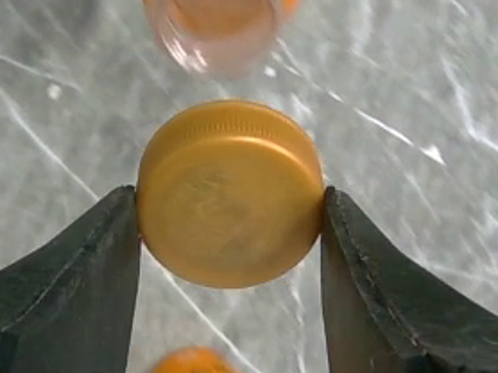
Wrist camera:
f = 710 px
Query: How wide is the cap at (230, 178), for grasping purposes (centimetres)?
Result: 4 cm
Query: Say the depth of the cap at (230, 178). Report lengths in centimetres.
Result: 14 cm
